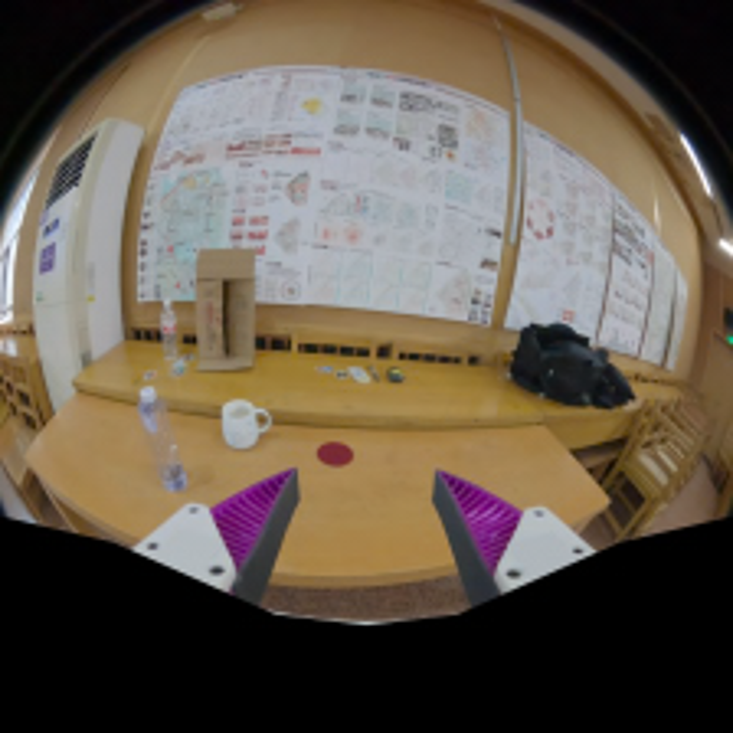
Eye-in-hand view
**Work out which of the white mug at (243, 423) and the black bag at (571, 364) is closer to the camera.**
the white mug

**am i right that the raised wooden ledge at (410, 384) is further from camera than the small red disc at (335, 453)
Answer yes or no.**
yes

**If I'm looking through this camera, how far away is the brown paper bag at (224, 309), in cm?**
93.5 centimetres

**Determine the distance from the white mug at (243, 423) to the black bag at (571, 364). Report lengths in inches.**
45.7 inches

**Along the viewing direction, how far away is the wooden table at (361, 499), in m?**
0.565 metres

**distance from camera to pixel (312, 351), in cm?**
120.8 centimetres

